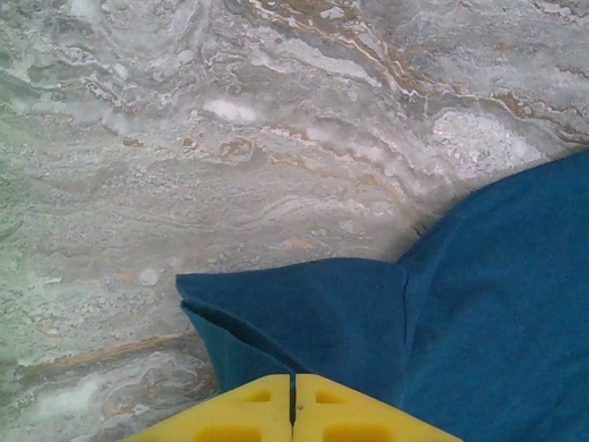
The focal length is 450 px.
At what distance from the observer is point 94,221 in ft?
0.851

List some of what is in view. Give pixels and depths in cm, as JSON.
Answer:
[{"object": "navy t-shirt", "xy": [506, 303], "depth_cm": 29.1}]

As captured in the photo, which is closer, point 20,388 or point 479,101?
point 20,388

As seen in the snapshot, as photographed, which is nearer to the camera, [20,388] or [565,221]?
[20,388]

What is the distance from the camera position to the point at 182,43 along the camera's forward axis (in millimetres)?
280

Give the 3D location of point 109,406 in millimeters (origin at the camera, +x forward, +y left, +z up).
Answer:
(249, 107, -107)

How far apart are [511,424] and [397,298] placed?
0.115 m

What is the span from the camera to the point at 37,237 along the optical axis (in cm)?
25.3

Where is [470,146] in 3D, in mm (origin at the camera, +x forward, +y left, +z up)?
(306, -120, 50)

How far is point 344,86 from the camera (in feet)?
0.968

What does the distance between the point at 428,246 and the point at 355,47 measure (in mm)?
140

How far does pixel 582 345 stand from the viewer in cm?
29.8

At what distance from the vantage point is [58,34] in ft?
0.878

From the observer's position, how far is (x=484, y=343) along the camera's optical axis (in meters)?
0.284

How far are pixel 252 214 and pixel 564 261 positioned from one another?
21.4cm

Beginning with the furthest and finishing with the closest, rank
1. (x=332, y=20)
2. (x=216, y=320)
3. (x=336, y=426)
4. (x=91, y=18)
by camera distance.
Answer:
(x=332, y=20)
(x=91, y=18)
(x=216, y=320)
(x=336, y=426)

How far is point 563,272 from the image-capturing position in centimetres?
30.1
